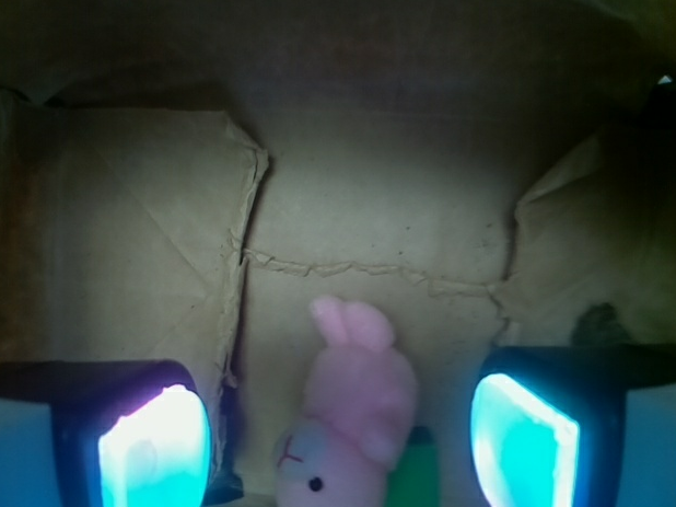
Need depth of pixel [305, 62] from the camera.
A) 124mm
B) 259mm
A
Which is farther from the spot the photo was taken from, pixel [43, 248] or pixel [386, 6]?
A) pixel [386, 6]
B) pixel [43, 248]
B
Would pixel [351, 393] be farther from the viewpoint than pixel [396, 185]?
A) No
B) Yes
A
